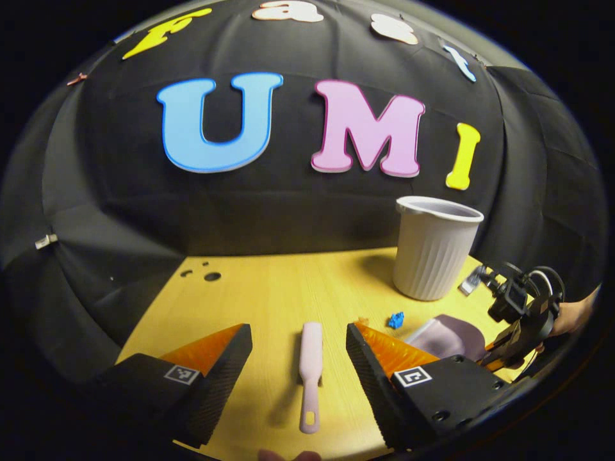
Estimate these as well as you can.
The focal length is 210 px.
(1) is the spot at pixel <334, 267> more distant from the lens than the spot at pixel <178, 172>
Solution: Yes
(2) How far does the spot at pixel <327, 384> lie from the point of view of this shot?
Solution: About 23.1 cm
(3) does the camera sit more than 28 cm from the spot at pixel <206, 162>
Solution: Yes
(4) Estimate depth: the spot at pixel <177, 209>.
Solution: About 48.7 cm
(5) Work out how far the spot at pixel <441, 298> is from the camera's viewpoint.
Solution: About 43.6 cm
